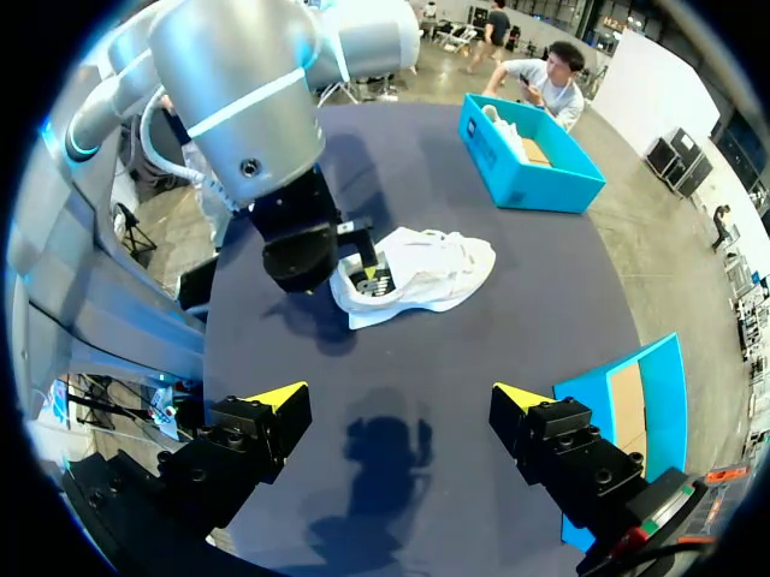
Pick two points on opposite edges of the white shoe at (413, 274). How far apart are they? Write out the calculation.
Real size ≈ 12.3 cm
Endpoints: (404, 228), (420, 307)
Apparent size = √((420 - 404)² + (307 - 228)²) = 81 px
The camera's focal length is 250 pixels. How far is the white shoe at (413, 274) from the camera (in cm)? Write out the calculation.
Depth = focal length · real size / apparent size = 250 · 12.3 / 81 = 38.0 cm
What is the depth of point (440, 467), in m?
0.329
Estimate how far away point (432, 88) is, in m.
2.488
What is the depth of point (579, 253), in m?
0.512
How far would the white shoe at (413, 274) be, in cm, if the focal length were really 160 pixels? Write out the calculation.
Depth = focal length · real size / apparent size = 160 · 12.3 / 81 = 24.3 cm
